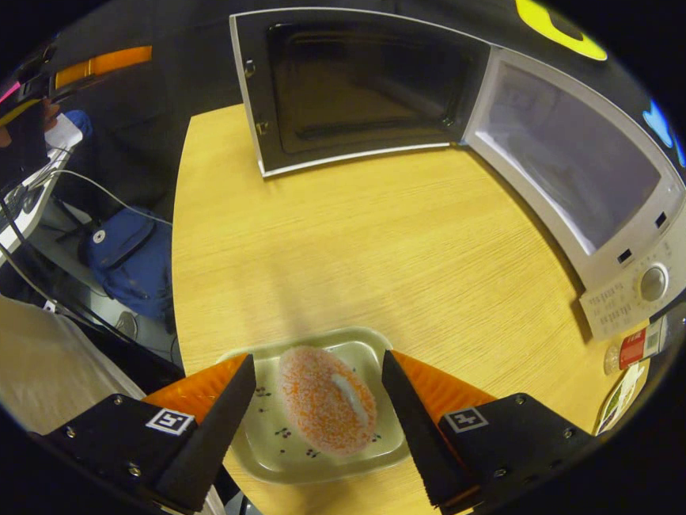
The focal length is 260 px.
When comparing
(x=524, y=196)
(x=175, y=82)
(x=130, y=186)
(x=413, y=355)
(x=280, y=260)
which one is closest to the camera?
(x=413, y=355)

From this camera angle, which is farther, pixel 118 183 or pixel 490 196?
pixel 118 183

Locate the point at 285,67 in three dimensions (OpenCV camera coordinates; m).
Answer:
(-0.049, -0.206, 0.174)

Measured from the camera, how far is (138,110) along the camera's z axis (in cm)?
57.6

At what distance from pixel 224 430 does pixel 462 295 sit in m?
0.227

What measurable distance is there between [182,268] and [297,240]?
0.125 m

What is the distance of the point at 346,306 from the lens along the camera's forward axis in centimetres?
21.4

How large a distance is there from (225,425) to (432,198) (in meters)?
0.319

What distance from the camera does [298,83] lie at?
19.9cm

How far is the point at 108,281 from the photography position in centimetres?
47.5

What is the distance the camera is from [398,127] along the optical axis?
0.306 m

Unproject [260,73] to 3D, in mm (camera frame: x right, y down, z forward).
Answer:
(-71, -196, 169)

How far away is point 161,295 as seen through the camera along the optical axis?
0.538 meters

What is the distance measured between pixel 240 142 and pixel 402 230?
305 millimetres

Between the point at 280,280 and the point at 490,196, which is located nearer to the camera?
the point at 280,280

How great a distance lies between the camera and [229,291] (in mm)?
212

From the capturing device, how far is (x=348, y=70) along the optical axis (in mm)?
206

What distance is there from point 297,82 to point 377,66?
100 millimetres

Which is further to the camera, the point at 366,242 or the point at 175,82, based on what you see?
the point at 175,82

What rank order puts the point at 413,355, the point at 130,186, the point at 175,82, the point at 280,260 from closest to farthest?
the point at 413,355, the point at 280,260, the point at 175,82, the point at 130,186

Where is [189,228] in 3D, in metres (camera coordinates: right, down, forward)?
(-0.173, -0.037, 0.249)

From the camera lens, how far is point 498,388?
0.172 m

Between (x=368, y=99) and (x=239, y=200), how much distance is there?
211 millimetres
